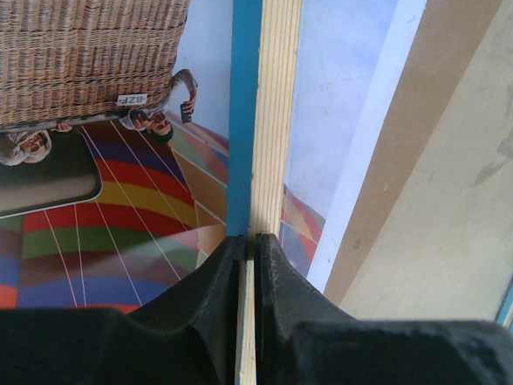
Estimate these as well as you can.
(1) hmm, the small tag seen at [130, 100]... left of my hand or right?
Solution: Left.
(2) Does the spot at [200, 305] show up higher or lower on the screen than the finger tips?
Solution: Lower.
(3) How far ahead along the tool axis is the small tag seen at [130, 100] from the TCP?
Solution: About 2.0 centimetres.
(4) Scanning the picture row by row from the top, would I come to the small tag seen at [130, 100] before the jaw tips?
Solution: Yes.
